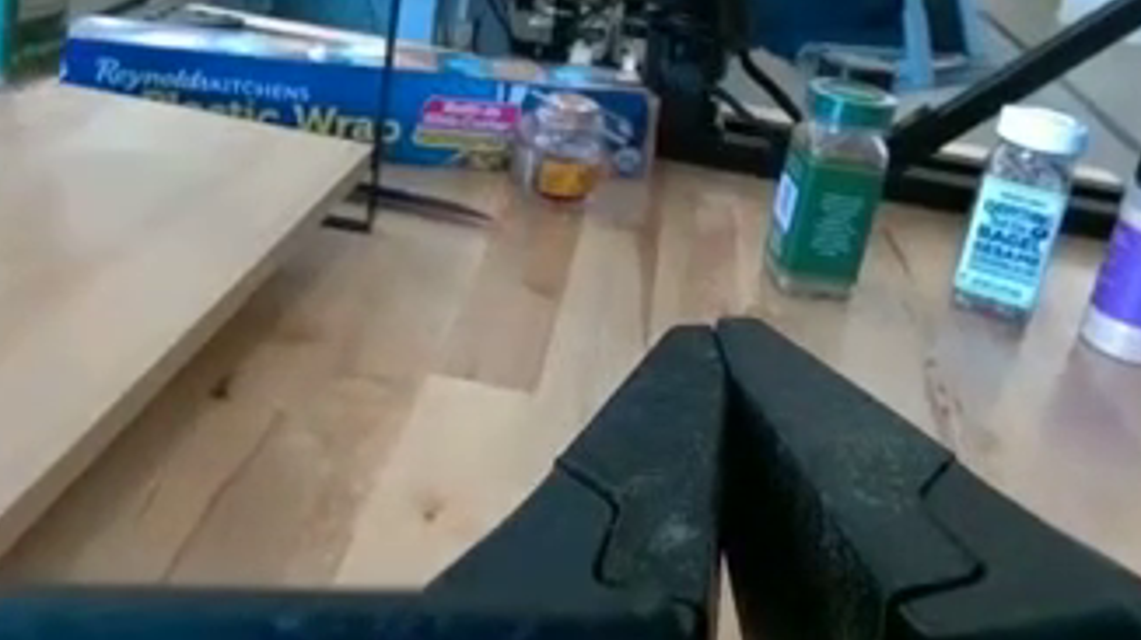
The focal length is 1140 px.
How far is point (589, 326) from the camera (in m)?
0.52
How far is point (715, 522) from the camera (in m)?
0.07
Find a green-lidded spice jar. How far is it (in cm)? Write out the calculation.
Location: (838, 152)
Edges: (804, 292), (856, 85)
Size in the image = sqrt((856 - 804)^2 + (292 - 85)^2) = 213 px
True size: about 11.1 cm
Distance = focal length * true size / size in the image = 1140 * 11.1 / 213 = 59.4 cm
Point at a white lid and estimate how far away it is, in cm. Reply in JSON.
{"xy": [1048, 131], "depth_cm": 58.0}
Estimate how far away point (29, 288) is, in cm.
38.4
